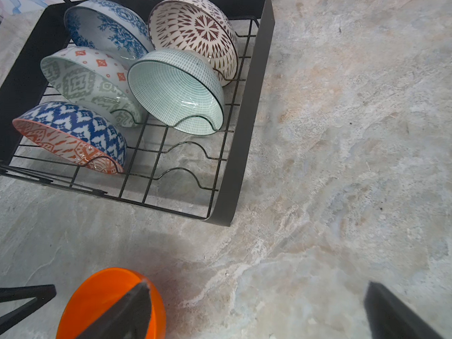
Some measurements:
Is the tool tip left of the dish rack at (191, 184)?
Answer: No.
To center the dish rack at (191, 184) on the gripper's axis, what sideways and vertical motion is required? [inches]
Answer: Left: 3.4 in, then down: 2.8 in.
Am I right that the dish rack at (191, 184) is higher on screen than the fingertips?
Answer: Yes.
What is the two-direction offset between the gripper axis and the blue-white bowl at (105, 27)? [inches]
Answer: Left: 8.7 in, then up: 4.2 in.
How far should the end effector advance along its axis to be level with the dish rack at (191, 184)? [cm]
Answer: 20.0 cm.
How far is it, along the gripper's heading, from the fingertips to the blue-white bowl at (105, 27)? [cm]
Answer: 32.6 cm.
